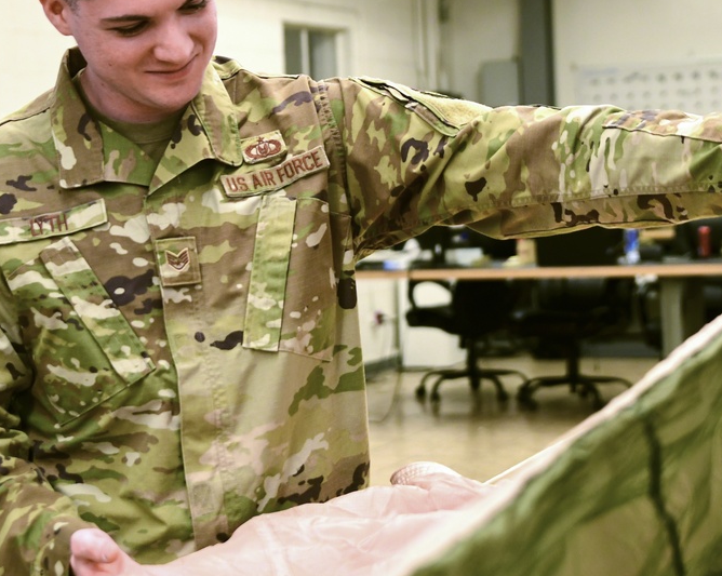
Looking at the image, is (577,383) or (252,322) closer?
(252,322)

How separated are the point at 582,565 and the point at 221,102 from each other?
0.90 metres

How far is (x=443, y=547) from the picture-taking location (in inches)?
18.8

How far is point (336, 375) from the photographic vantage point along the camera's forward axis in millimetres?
1390

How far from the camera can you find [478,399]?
6.59m

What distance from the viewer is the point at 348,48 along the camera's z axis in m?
8.07

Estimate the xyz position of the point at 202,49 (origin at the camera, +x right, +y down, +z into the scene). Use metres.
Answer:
(-0.17, -0.26, 1.24)

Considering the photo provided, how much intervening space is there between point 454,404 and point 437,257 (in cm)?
94

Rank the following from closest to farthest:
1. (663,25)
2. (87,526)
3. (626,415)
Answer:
1. (626,415)
2. (87,526)
3. (663,25)

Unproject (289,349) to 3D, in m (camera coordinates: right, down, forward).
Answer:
(-0.08, 0.07, 1.31)

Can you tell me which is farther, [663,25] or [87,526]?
[663,25]

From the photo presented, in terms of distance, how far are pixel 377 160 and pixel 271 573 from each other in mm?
566

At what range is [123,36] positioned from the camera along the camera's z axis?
1.19 meters

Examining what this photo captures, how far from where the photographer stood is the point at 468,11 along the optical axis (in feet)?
30.1

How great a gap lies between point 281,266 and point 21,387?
32cm

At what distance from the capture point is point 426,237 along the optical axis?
253 inches

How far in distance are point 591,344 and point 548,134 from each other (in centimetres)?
701

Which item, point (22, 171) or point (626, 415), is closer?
point (626, 415)

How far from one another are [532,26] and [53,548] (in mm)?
8299

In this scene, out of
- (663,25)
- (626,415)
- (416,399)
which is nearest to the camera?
(626,415)

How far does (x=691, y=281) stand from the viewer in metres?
5.96

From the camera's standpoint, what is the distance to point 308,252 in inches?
52.7

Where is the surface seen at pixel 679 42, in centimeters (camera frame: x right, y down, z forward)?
(248, -191, 867)
